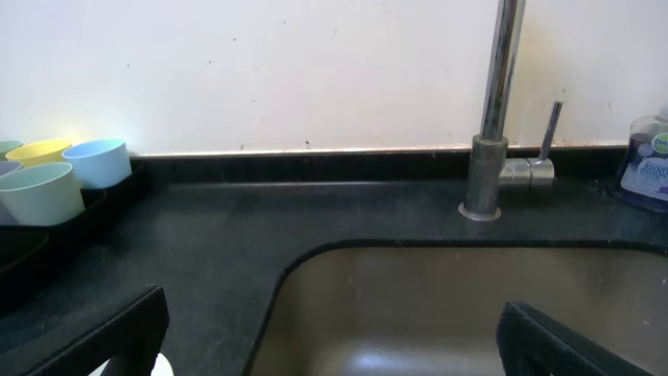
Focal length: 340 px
Swiping the faucet toward the gripper: right or left, from the camera's view?
left
If a card slides sideways across the lens and the faucet is still visible after the green cup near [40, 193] is hidden, which side did the card come from, left or right?
left
What sign is the green cup's horizontal offset from centre if rightward counts as positive, positive or negative?
negative
